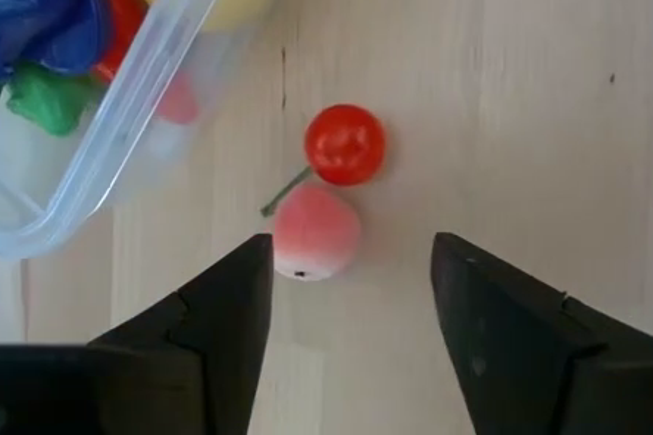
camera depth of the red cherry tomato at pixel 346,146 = 14.4 cm
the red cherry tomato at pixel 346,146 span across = 2.5 cm
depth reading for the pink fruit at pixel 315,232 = 14.2 cm
